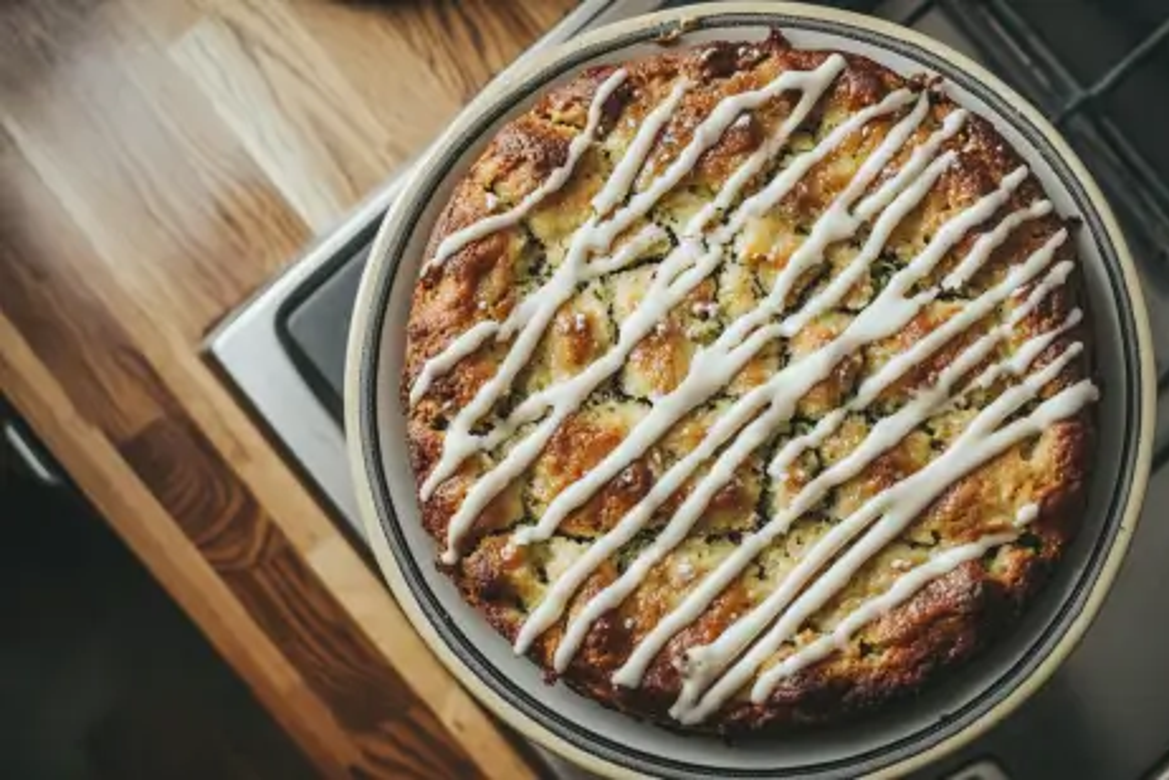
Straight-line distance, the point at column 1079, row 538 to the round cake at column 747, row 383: 12.7 centimetres.
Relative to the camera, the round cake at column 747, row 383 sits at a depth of 86.3 centimetres.
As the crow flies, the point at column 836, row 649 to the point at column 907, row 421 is 8.1 centimetres.
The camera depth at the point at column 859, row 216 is 86.8 centimetres.
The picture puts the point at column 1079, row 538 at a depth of 86.9 centimetres.
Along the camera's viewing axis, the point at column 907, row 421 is 85.5 centimetres out.
